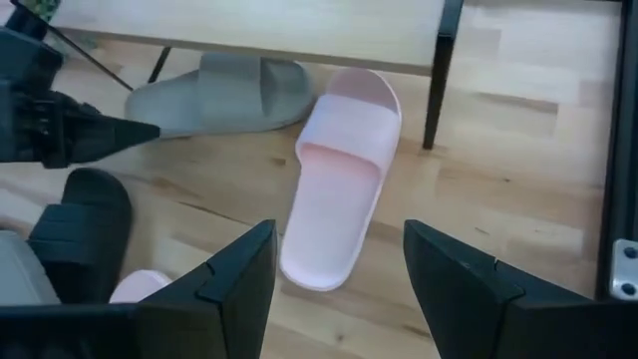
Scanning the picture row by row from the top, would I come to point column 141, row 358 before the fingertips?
No
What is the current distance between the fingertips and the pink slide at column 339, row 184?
Roughly 9.3 inches
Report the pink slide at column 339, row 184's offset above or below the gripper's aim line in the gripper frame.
Down by 2.7 inches
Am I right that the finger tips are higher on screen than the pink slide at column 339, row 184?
No
